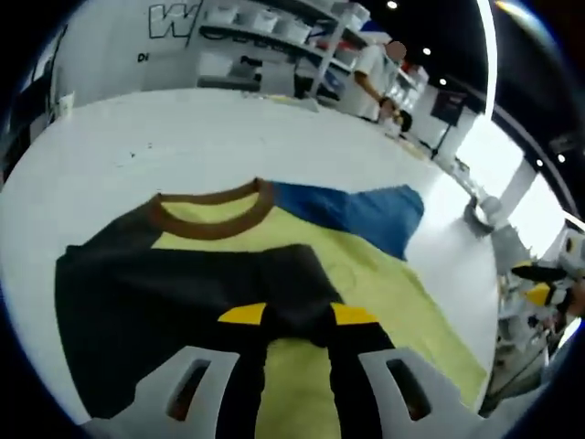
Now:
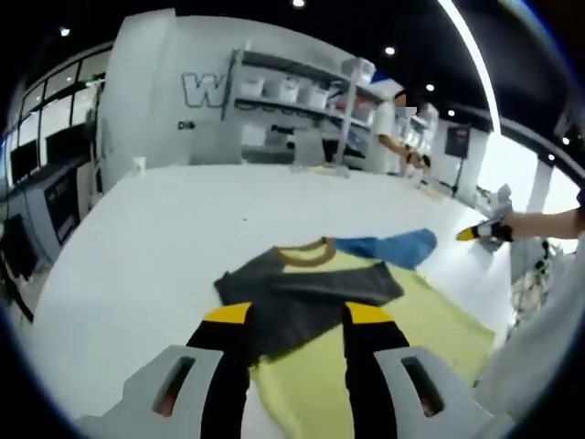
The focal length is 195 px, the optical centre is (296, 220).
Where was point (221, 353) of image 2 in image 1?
on the gripper
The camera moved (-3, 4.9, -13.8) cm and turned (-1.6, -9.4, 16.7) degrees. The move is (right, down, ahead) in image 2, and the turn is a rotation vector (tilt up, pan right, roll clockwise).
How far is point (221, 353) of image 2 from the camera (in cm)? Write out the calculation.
In image 1: it moves with the camera, so can't triangulate
Estimated depth ≈ 5.7 cm
